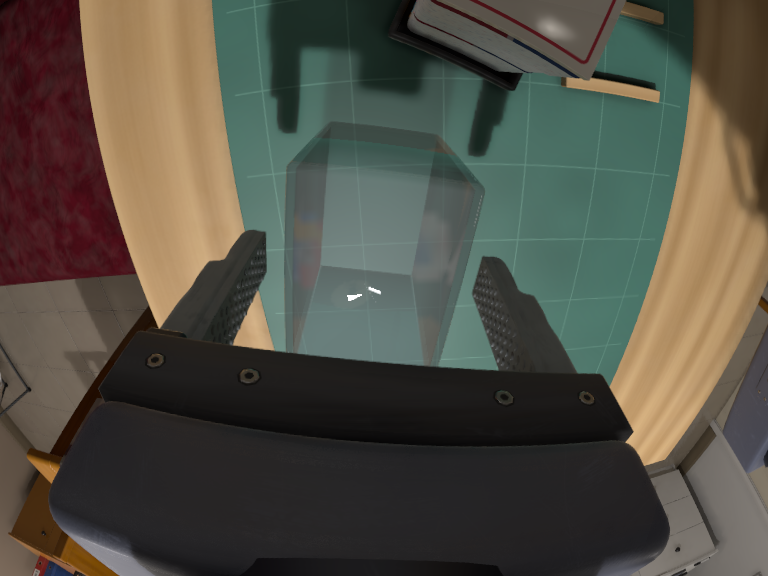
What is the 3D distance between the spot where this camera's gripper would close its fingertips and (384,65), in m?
0.110

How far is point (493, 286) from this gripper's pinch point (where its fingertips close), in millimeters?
52

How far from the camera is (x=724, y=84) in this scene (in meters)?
0.176

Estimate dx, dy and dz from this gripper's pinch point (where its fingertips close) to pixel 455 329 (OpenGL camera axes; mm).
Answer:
(57, -41, -113)

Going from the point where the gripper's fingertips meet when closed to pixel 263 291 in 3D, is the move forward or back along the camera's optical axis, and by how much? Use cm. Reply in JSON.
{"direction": "forward", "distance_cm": 9.4}

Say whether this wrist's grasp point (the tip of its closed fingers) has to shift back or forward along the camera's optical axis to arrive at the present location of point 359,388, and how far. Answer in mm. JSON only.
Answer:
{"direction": "back", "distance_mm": 92}

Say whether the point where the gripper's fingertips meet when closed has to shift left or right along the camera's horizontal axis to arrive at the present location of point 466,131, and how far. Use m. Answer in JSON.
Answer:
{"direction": "right", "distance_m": 0.051}

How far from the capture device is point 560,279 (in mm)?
254

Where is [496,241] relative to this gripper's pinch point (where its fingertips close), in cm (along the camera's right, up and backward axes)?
(7.7, 1.9, -7.5)

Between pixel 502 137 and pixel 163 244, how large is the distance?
23.8cm

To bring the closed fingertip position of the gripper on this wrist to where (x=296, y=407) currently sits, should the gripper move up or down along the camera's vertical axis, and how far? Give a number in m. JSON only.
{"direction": "down", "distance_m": 0.032}

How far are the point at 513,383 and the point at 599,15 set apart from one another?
0.367 ft

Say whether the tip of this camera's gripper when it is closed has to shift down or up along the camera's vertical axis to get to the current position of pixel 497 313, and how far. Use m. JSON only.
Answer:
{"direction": "down", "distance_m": 0.020}

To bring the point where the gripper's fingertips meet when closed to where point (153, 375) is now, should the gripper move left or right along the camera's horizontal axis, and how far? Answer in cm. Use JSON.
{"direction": "left", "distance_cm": 4.0}

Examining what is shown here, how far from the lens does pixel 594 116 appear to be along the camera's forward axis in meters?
0.193

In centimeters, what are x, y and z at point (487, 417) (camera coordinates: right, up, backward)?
(2.0, -2.5, -6.8)

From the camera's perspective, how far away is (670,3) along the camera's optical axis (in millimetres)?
146

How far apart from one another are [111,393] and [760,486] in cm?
283.5

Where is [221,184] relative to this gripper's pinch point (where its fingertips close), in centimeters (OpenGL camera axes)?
(-9.9, 5.5, -6.1)

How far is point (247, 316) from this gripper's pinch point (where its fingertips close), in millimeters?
156
